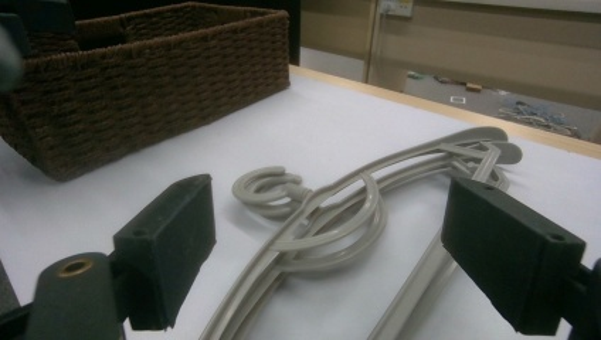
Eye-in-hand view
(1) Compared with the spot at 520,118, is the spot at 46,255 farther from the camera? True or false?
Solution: false
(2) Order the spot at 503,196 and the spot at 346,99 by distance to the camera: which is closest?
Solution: the spot at 503,196
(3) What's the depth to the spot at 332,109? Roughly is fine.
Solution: approximately 474mm
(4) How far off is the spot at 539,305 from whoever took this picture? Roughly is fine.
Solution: approximately 69mm
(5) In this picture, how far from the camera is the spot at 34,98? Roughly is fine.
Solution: approximately 283mm
